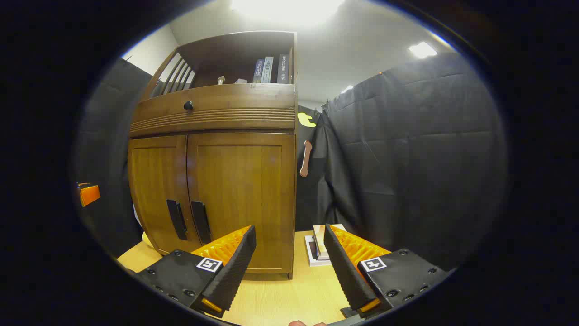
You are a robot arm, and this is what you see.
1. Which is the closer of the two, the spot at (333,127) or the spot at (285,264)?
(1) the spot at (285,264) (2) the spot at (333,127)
1
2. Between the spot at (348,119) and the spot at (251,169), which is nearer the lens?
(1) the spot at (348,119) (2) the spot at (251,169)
2
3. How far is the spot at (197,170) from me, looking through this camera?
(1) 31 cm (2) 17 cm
1
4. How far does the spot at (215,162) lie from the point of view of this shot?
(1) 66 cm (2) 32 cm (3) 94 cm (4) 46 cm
2
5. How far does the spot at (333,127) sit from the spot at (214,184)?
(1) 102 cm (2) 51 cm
1
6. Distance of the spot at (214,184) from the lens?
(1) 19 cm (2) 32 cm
2
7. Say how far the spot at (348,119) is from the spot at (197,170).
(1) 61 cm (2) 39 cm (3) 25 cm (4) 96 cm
4
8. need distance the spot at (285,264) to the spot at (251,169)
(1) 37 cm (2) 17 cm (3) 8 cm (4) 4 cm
1
